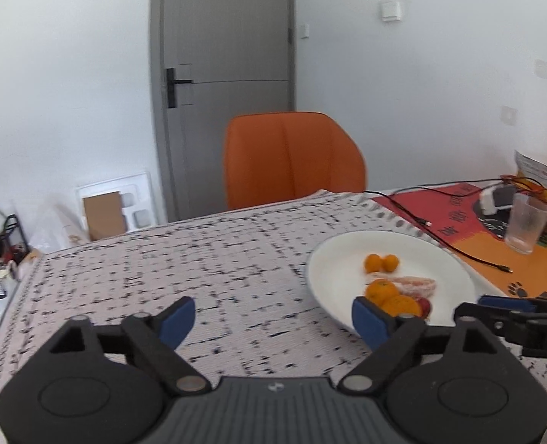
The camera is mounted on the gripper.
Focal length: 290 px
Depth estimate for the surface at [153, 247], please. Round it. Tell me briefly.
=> Maybe 0.42 metres.
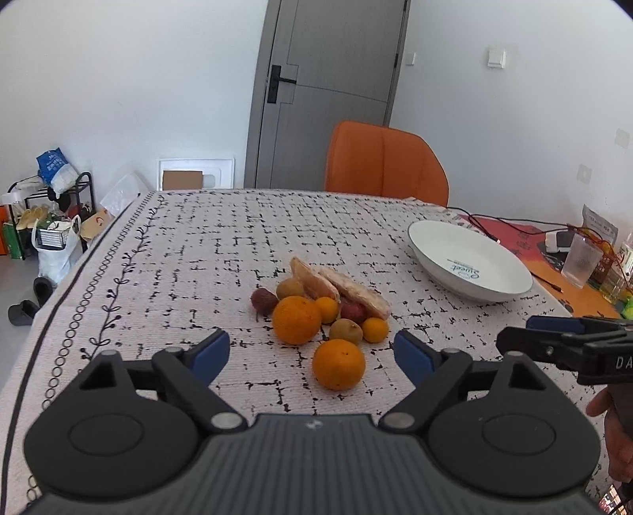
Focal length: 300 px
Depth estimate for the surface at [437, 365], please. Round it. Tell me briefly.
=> Maybe 0.10 metres.
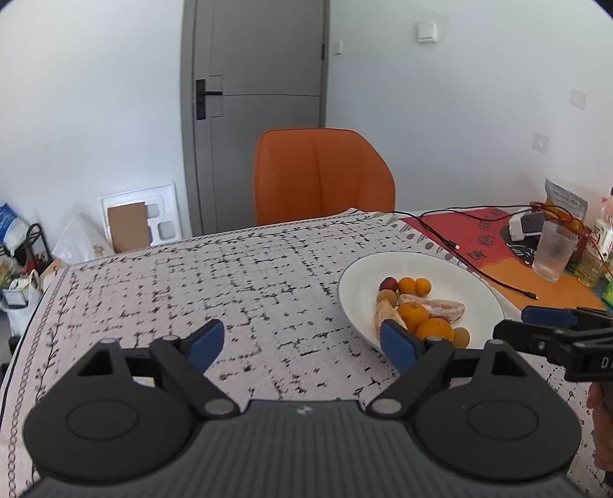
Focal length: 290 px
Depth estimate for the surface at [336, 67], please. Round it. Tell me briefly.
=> Maybe 1.43 metres.
